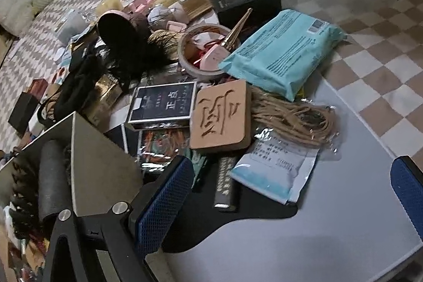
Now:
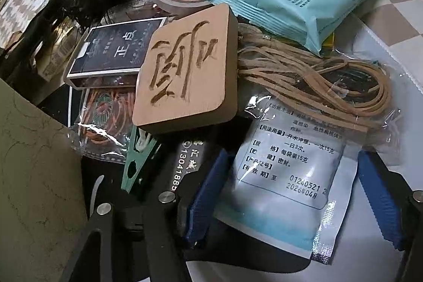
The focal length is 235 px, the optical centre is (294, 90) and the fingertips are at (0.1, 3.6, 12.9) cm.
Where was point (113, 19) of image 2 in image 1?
[152, 80]
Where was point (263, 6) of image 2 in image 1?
[260, 76]
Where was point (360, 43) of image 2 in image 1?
[319, 90]
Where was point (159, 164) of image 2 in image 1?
[207, 170]
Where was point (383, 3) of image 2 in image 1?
[336, 59]
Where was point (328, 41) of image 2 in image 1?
[300, 92]
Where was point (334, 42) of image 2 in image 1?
[304, 91]
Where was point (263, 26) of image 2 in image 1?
[261, 86]
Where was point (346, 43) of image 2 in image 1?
[311, 90]
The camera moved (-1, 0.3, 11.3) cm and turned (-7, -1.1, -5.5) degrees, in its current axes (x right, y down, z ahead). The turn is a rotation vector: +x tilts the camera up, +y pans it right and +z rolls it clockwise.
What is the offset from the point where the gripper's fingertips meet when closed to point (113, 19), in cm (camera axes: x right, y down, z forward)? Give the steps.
In image 1: (152, 80)
Lens distortion: too large to triangulate
Depth by eye ≈ 17.4 cm
Right of the camera ≈ -18.1 cm
Down from the camera ≈ -7.1 cm
From the fingertips = (right, down, depth) − fingertips = (-18.1, -7.1, 17.4) − (0.1, 3.6, 12.9) = (-18.2, -10.7, 4.5) cm
Would the fingertips close on that exact spot? no
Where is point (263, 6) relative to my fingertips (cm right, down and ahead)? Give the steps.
In image 1: (260, 76)
Lens distortion: small
With the camera's turn undone = (260, 76) rotated by (7, 1.1, 5.5) degrees = (267, 44)
Disparity in y = 44 − 6 = 38 px
Pixels from centre = 44 − 90 = -46 px
Depth = (focal length × move down − pixels from centre × move ahead) / disparity = (235 × 0.3 − (-46) × 11.3) / 38 = (70.5 − (-519.8)) / 38 = 590.3 / 38 = 15.5 cm
Right of the camera ≈ -2.1 cm
Down from the camera ≈ -5.8 cm
From the fingertips = (right, down, depth) − fingertips = (-2.1, -5.8, 15.5) − (0.1, 3.6, 12.9) = (-2.2, -9.4, 2.6) cm
Would the fingertips close on that exact spot? no
